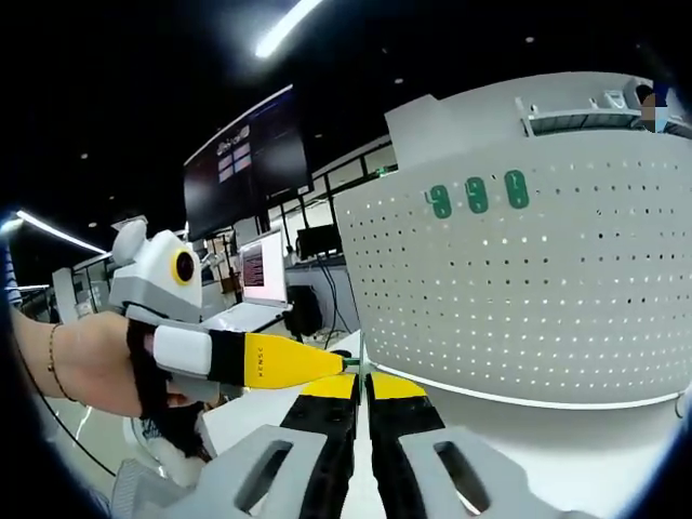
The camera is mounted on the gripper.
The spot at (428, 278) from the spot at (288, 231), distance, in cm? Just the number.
515.5
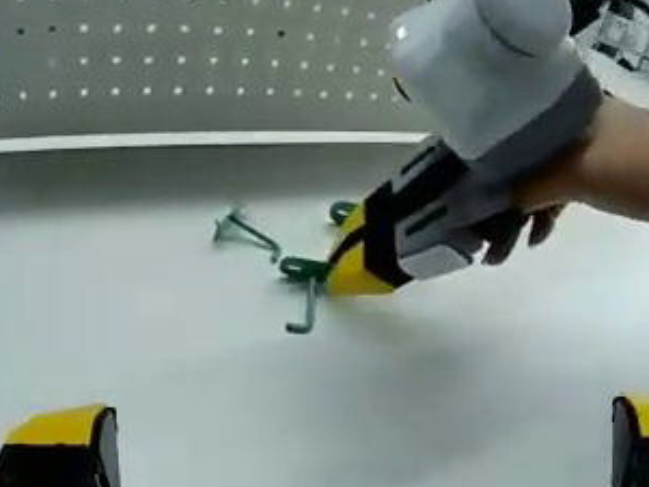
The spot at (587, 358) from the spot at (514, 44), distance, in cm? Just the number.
24.4
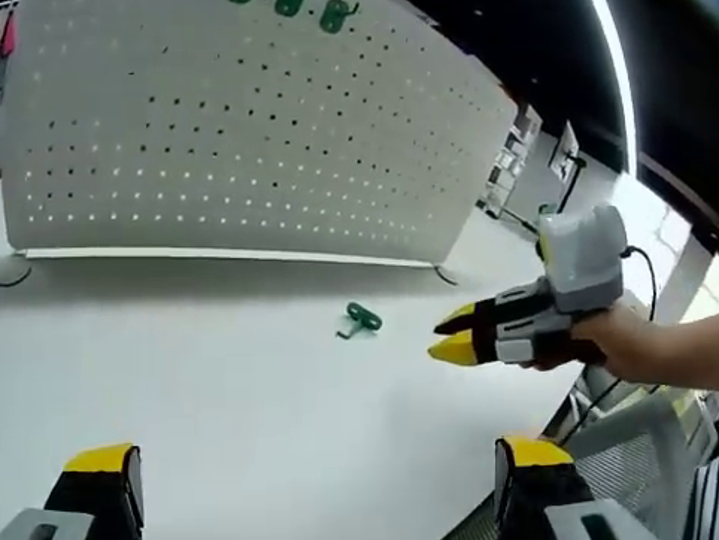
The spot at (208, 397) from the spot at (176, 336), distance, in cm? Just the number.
6.9
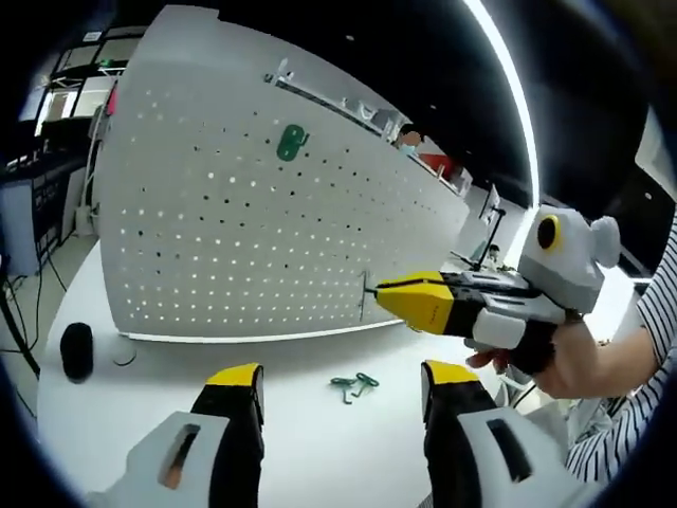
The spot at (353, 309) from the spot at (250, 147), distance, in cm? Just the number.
35.9
